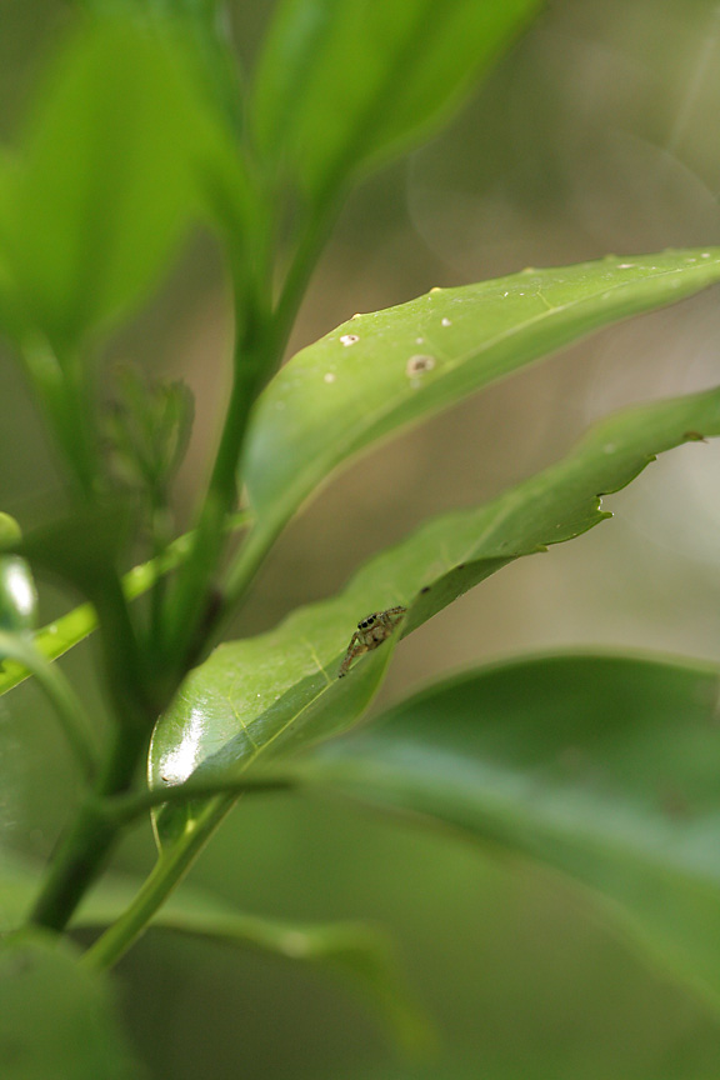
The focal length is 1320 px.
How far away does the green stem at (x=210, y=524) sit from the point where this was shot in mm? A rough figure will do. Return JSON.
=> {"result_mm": 92}
